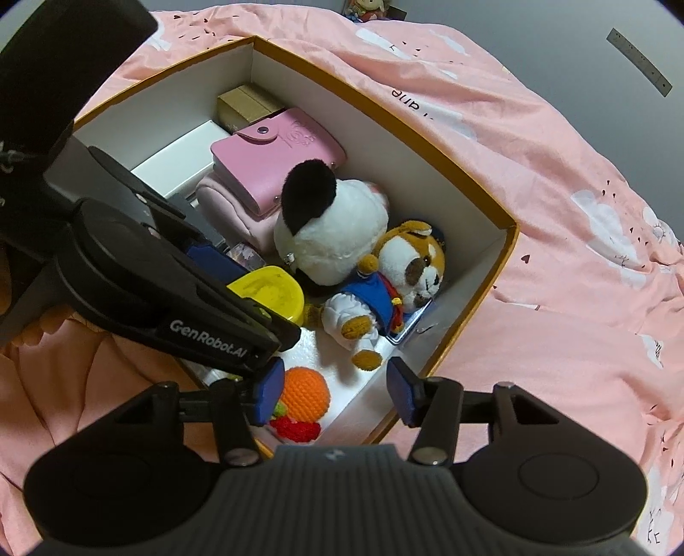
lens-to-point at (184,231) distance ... 165 millimetres.
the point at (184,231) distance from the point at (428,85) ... 449 millimetres.
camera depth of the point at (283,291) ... 195 millimetres.
